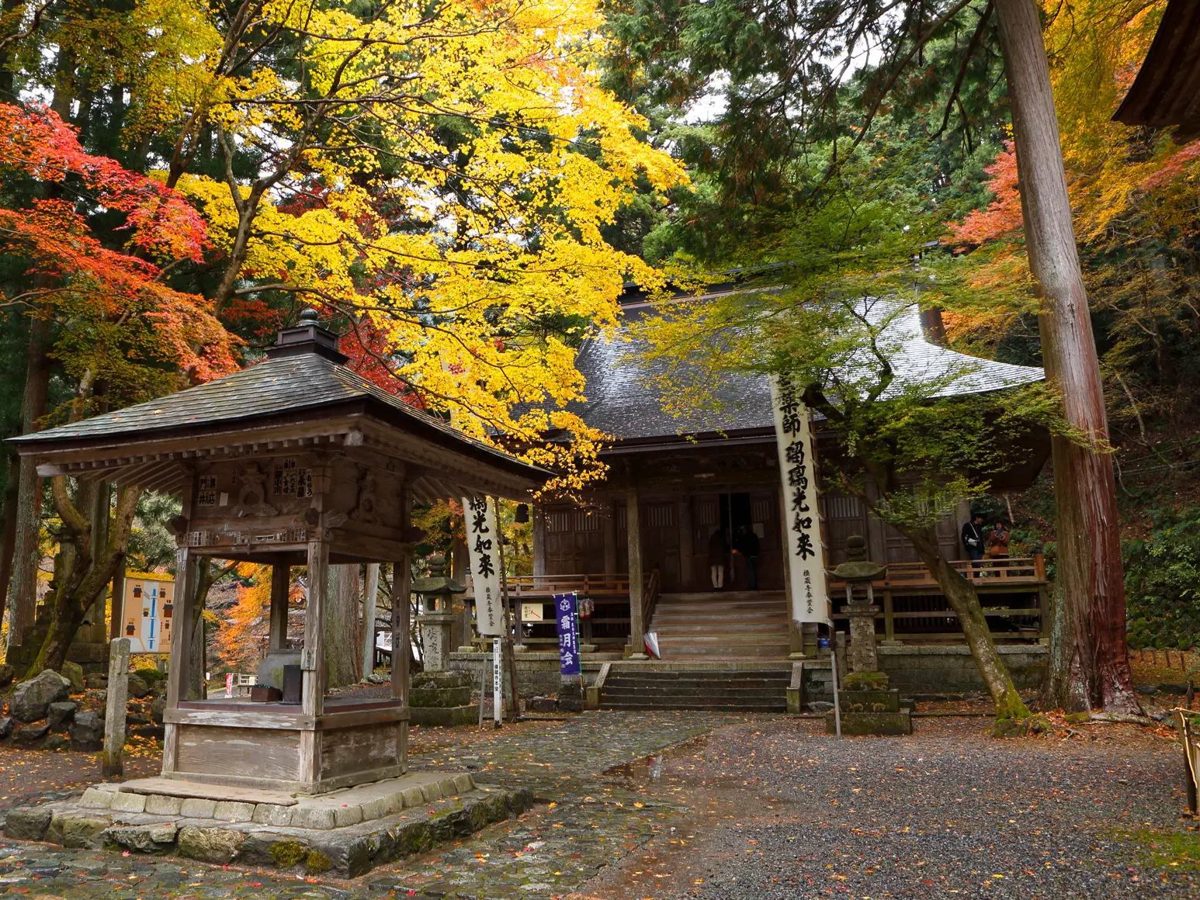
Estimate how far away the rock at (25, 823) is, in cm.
672.3
